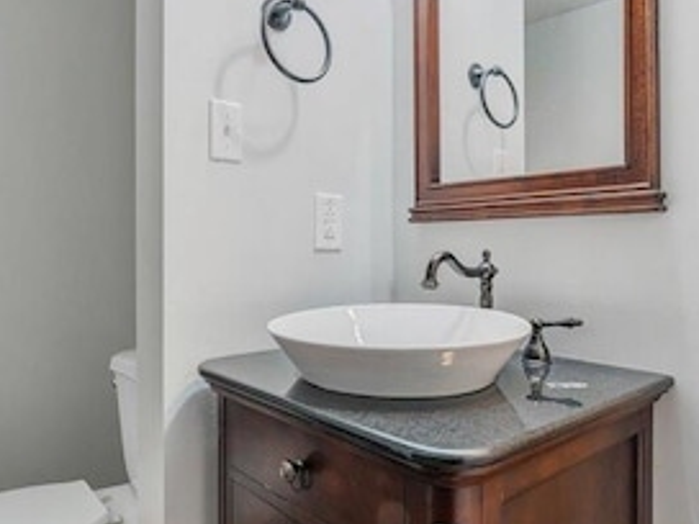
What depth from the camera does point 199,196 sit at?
1133 mm

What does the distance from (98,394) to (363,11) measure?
147 cm

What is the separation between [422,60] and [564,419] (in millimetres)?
923

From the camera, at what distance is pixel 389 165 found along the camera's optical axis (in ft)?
4.91

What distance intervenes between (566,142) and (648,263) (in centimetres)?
29

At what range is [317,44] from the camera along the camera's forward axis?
4.38ft

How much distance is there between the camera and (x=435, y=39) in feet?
4.56

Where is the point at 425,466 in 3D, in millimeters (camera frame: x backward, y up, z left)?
(-666, -224, -83)

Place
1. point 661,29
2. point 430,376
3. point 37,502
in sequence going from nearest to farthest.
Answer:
point 430,376 → point 661,29 → point 37,502

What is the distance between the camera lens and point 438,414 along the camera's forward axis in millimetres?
807

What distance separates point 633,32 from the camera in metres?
1.05

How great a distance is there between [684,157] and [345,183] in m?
0.69

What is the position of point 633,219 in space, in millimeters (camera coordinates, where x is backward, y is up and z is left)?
(-1054, 75, -497)

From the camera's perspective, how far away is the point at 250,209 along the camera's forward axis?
1210 millimetres

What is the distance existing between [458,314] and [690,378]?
0.39 metres

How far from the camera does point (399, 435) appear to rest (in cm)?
72

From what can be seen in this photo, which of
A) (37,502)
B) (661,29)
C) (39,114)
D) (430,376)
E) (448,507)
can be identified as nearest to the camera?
(448,507)

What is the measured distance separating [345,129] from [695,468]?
0.95 metres

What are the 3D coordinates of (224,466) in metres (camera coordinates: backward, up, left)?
(-1.08, -0.36, 0.22)

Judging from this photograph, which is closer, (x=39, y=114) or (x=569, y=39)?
(x=569, y=39)

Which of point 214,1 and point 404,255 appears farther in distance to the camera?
point 404,255

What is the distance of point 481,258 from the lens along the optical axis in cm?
127

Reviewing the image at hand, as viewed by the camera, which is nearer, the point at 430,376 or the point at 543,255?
the point at 430,376
